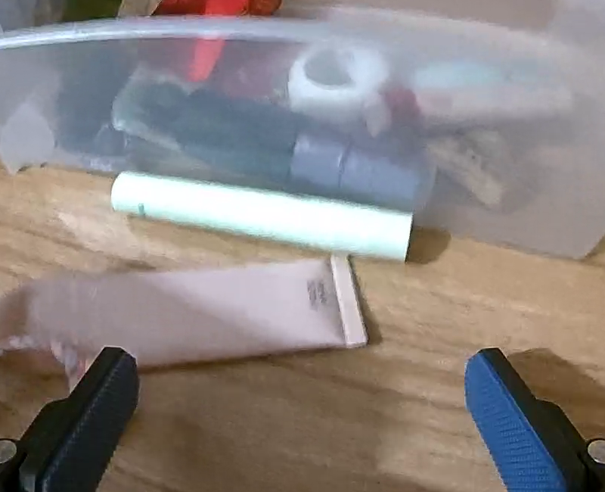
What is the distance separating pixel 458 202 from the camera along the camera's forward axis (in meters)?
0.139

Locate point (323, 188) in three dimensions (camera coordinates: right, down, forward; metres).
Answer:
(0.007, -0.019, 0.152)

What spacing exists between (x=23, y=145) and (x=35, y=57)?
0.067 meters

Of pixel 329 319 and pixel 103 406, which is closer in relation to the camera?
pixel 103 406

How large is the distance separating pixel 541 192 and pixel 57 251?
0.172m

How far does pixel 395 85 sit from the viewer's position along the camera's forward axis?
107 mm

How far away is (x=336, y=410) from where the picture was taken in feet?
0.415

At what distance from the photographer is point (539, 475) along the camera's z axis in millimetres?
71

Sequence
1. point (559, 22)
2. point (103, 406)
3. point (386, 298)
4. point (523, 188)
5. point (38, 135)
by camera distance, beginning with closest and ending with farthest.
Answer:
point (103, 406) → point (523, 188) → point (386, 298) → point (38, 135) → point (559, 22)

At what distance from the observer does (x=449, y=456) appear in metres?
0.116

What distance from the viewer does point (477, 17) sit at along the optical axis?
0.738ft

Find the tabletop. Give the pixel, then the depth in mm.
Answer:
[308,488], 115 mm

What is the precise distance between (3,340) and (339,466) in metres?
0.110

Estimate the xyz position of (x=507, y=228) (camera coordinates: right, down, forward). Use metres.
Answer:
(0.067, -0.006, 0.142)

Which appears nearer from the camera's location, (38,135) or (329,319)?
(329,319)

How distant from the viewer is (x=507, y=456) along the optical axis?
8.7 cm

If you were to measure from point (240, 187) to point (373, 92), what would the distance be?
0.069 metres

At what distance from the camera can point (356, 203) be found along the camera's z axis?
0.507 ft
